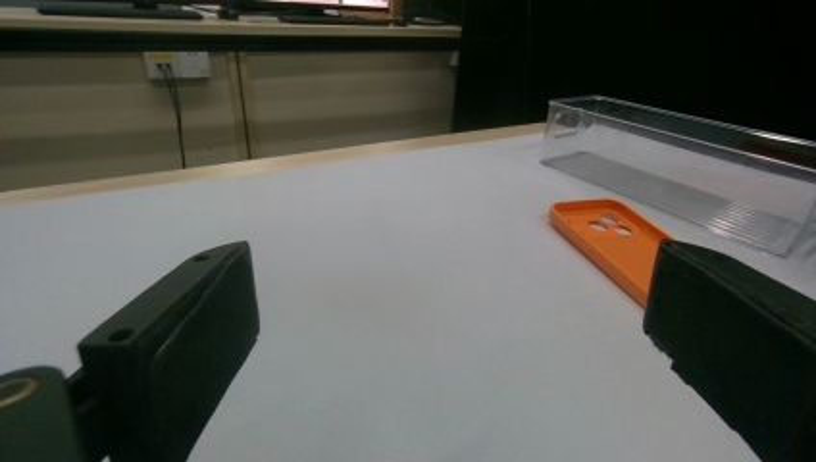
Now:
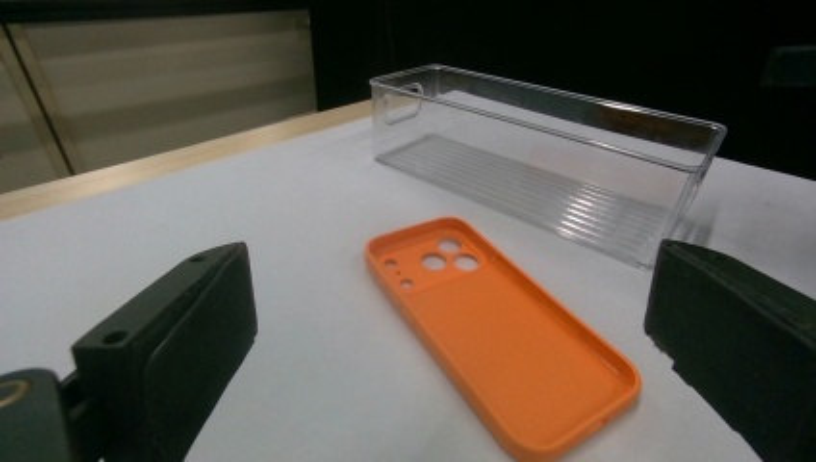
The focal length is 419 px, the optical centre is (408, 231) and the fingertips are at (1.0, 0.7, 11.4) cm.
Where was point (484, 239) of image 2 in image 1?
[639, 216]
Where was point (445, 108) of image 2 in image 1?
[605, 129]
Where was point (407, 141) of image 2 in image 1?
[566, 153]
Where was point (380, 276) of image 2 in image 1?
[564, 224]
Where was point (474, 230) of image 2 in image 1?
[631, 209]
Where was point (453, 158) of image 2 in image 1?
[606, 169]
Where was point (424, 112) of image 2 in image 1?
[583, 132]
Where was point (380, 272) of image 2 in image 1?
[565, 222]
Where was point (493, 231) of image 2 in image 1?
[646, 213]
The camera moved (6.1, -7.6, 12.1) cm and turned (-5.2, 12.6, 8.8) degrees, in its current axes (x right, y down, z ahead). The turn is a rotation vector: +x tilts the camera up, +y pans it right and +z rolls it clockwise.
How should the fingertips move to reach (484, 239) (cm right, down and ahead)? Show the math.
In image 1: (639, 216)
Lens distortion: small
Corrected for the turn = (639, 216) rotated by (5.2, -12.6, -8.8) degrees = (525, 155)
Shift in y = 155 - 239 = -84 px
Pixels from centre = 155 - 231 = -76 px
Depth = (focal length · move down - pixels from centre · move ahead) / shift = (419 · (-7.6) - (-76) · 12.1) / (-84) = (-3184.4 - (-919.6)) / (-84) = -2264.8 / (-84) = 27.0 cm
Right of the camera = (x - centre x) · depth / focal length = (484 - 408) · 27.0 / 419 = 4.9 cm
Down from the camera = (y - centre y) · depth / focal length = (239 - 231) · 27.0 / 419 = 0.5 cm
Offset = (right, down, depth) - fingertips = (4.9, 0.5, 27.0) - (1.0, 0.7, 11.4) = (3.9, -0.2, 15.6) cm
Between the fingers? no
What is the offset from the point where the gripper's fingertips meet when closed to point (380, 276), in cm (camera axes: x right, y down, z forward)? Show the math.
In image 1: (564, 224)
Lens distortion: small
Corrected for the turn = (564, 224) rotated by (5.2, -12.6, -8.8) degrees = (461, 171)
Shift in y = 171 - 276 = -105 px
Pixels from centre = 171 - 231 = -60 px
Depth = (focal length · move down - pixels from centre · move ahead) / shift = (419 · (-7.6) - (-60) · 12.1) / (-105) = (-3184.4 - (-726)) / (-105) = -2458.4 / (-105) = 23.4 cm
Right of the camera = (x - centre x) · depth / focal length = (380 - 408) · 23.4 / 419 = -1.6 cm
Down from the camera = (y - centre y) · depth / focal length = (276 - 231) · 23.4 / 419 = 2.5 cm
Offset = (right, down, depth) - fingertips = (-1.6, 2.5, 23.4) - (1.0, 0.7, 11.4) = (-2.6, 1.8, 12.0) cm
Between the fingers? no
